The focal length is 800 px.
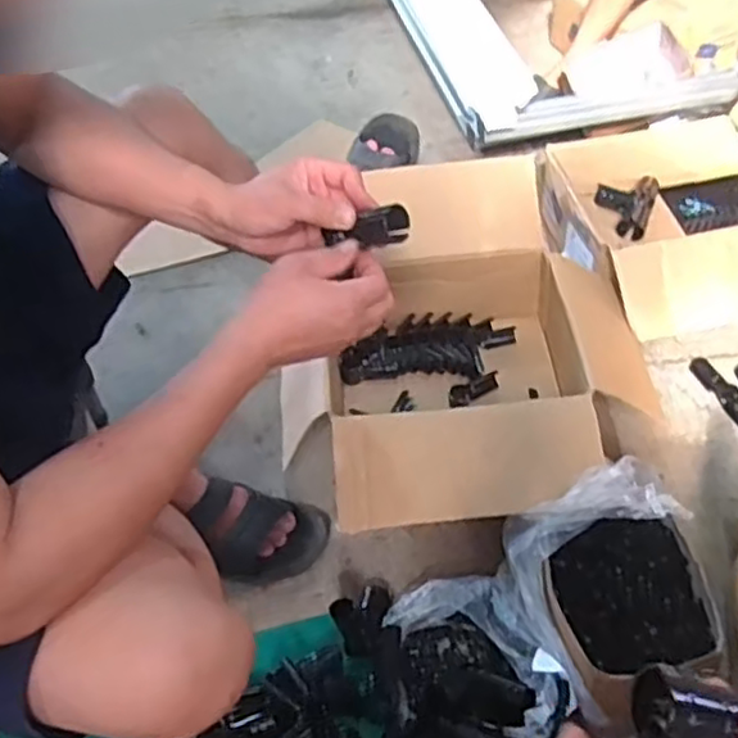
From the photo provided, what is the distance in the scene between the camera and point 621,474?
0.86 meters

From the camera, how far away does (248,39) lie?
196.3cm

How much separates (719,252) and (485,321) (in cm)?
35.2

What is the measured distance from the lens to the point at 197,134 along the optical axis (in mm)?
903

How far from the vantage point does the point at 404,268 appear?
45.42 inches

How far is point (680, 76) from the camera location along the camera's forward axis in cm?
139.8

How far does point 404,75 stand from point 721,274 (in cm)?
88.9

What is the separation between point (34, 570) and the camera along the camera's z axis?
1.709ft

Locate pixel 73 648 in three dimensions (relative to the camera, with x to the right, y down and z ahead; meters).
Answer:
(-0.198, 0.188, 0.546)

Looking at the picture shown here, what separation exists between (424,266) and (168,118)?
421mm

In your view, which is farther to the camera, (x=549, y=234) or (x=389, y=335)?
(x=549, y=234)

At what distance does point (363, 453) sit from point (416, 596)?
0.549 feet

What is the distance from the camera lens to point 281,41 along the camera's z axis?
6.374ft

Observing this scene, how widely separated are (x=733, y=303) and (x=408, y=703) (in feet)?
2.42

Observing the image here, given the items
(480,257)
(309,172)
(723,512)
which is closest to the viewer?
(309,172)

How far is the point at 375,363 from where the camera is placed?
3.719 feet

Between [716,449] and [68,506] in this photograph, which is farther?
[716,449]

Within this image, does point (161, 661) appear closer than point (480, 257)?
Yes

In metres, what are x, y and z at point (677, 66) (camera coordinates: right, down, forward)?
(0.553, -0.544, 1.408)

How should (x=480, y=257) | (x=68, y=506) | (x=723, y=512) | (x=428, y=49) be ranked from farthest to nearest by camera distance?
(x=428, y=49), (x=480, y=257), (x=723, y=512), (x=68, y=506)

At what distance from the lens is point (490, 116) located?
1342mm

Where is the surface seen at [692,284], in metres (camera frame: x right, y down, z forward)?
(0.467, -0.122, 1.135)

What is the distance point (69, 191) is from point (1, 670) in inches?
17.96
